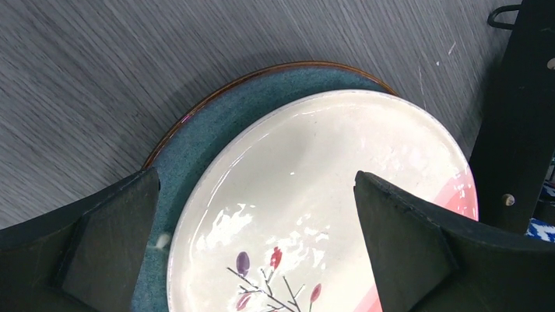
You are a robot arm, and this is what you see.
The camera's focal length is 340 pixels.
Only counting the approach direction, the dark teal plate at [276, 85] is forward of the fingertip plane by 2 in.
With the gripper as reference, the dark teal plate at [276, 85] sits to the right.
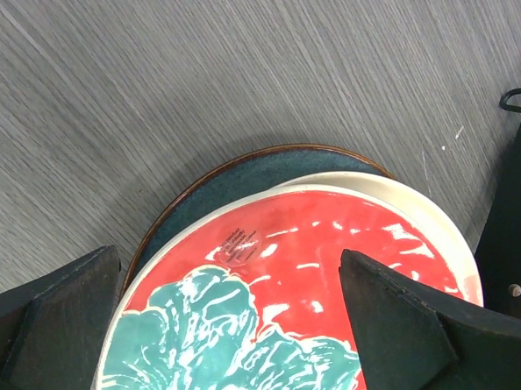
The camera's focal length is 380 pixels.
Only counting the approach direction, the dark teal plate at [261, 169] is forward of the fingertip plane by 3 in.
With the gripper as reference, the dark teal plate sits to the right.
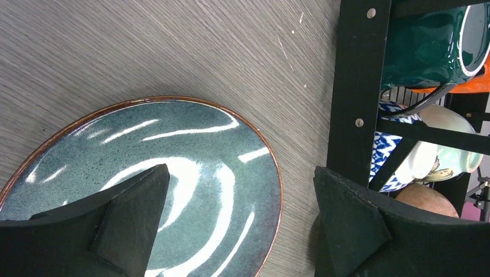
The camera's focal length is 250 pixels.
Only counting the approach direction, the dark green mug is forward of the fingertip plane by 4 in.
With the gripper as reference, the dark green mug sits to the right.
